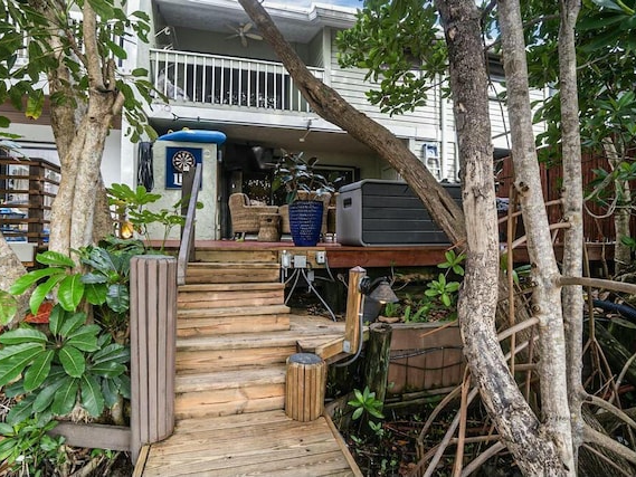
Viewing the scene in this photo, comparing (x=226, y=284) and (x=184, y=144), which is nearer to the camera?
(x=226, y=284)

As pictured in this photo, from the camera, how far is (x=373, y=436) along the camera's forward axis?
8.41 feet

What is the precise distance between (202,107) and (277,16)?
2.69 m

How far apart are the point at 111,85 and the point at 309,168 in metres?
2.36

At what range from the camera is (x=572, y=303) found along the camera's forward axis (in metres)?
1.32

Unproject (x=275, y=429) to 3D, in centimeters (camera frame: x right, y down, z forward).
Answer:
(-26, 118, 213)

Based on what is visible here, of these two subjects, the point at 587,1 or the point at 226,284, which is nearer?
the point at 587,1

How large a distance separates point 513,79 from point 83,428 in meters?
2.81

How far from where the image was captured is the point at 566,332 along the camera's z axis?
1.33 meters

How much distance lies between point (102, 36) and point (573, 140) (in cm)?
291

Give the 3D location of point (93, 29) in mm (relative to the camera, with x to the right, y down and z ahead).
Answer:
(-1405, -1305, 2125)

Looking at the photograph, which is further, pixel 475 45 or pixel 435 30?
pixel 435 30

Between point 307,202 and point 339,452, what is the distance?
2.53 metres

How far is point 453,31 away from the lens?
114 cm

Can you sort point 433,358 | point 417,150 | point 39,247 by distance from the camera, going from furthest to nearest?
point 417,150
point 39,247
point 433,358

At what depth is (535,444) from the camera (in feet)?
3.20

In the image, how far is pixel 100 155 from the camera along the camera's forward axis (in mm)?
2220

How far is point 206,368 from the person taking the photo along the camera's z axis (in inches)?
98.6

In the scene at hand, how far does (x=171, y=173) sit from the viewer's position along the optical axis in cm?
636

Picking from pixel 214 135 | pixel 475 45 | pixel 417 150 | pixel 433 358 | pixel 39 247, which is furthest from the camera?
pixel 417 150

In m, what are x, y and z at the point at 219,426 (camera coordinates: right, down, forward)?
(-0.62, 1.17, 2.15)

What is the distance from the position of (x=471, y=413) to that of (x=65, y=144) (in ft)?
11.9

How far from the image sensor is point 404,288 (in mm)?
4027
